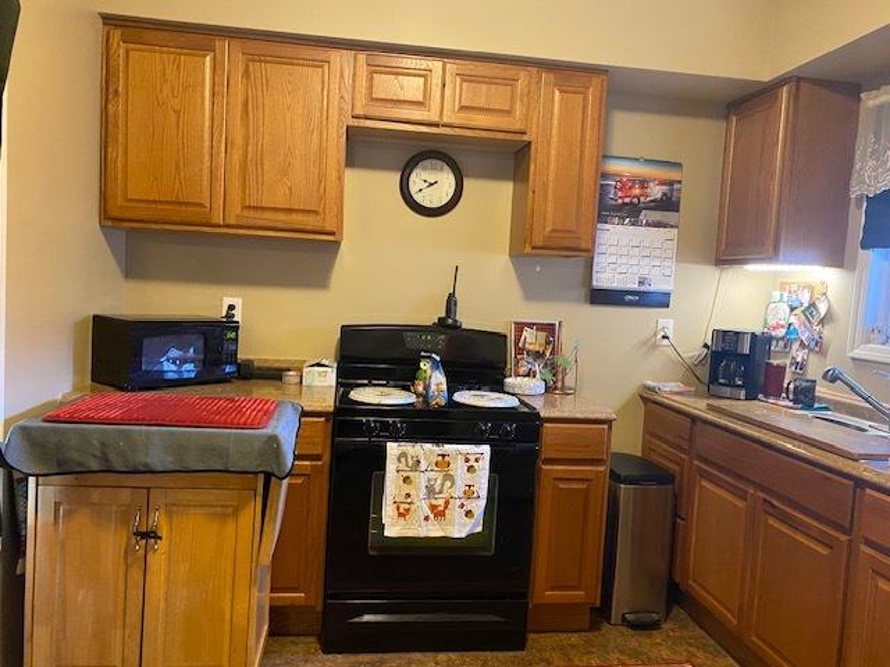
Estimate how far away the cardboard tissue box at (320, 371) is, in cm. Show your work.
Edge pixels: (301, 372), (336, 372)
Actual span ≈ 13.7 cm
Span in pixels = 336 - 301 = 35 px
Focal length ≈ 670 px
Depth = focal length · actual span / span in pixels = 670 · 13.7 / 35 = 262.3 cm
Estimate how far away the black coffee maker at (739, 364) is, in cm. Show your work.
Edge pixels: (739, 330), (739, 399)
Actual span ≈ 29.6 cm
Span in pixels = 399 - 330 = 69 px
Depth = focal length · actual span / span in pixels = 670 · 29.6 / 69 = 287.4 cm
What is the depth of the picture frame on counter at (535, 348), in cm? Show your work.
Edge pixels: (535, 320), (535, 376)
Actual span ≈ 25.3 cm
Span in pixels = 376 - 320 = 56 px
Depth = focal length · actual span / span in pixels = 670 · 25.3 / 56 = 302.7 cm
